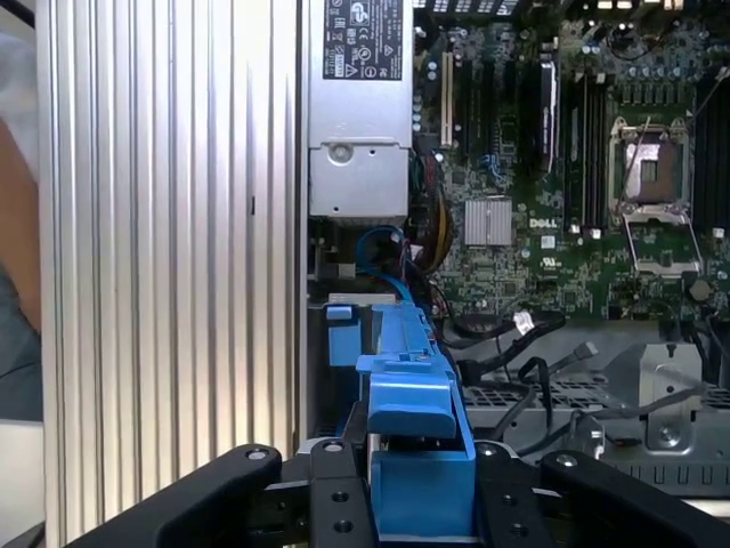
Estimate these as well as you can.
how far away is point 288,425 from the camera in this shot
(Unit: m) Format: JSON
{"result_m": 0.462}
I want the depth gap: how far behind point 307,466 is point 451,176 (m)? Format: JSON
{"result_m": 0.316}
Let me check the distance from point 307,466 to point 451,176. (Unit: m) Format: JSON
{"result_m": 0.360}
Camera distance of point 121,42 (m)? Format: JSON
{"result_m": 0.446}
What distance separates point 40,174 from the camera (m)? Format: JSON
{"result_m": 0.453}
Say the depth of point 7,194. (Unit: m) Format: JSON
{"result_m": 0.590}
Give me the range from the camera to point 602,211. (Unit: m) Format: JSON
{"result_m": 0.416}
